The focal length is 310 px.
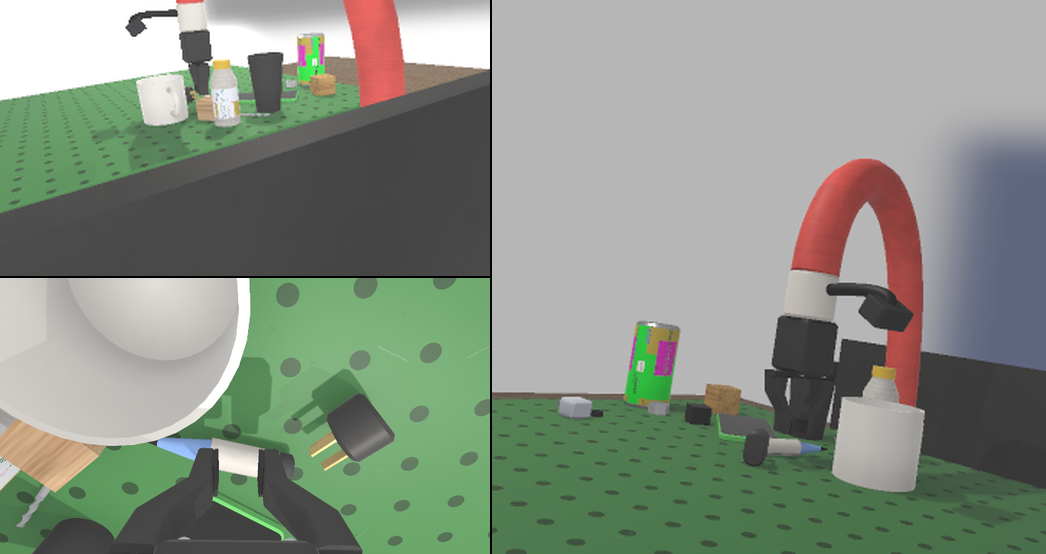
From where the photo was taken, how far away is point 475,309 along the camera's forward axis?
0.16 metres

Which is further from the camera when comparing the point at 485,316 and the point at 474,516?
the point at 474,516

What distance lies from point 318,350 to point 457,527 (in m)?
0.18

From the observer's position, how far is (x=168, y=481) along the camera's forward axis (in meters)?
0.21

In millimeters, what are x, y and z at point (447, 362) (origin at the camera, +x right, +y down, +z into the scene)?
(112, -30, 171)

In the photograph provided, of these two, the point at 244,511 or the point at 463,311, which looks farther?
the point at 244,511

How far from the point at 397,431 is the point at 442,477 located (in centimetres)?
5.5

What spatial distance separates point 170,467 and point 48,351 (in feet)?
0.35

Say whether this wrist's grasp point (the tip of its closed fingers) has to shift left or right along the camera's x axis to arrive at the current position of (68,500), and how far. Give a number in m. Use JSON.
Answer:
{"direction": "left", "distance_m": 0.123}

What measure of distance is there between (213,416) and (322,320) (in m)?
0.08

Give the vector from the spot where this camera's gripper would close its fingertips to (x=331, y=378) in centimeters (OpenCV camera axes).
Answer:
(5.3, -4.7, 0.8)

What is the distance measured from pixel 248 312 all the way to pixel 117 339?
10.5 centimetres

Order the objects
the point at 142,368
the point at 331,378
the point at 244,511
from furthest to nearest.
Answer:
the point at 244,511 > the point at 331,378 > the point at 142,368

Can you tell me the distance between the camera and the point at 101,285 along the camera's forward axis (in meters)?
0.15

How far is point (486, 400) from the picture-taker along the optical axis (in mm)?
183

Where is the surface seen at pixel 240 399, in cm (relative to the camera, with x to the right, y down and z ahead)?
(-0.2, -1.0, 18.2)

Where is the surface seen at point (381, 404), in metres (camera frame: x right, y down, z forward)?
(0.081, -0.007, 0.184)

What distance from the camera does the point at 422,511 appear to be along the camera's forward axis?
227mm

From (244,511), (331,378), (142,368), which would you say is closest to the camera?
(142,368)

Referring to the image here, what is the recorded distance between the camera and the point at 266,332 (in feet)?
0.53

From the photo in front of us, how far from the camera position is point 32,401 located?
0.10 metres

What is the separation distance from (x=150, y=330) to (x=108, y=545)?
0.17m

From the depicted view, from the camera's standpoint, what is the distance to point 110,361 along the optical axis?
146mm

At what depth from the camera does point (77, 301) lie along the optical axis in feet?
0.50

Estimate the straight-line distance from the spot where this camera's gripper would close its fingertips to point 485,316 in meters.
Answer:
0.15

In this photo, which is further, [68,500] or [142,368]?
[68,500]

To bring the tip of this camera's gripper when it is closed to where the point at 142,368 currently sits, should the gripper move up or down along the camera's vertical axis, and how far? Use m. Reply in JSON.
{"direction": "up", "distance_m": 0.050}
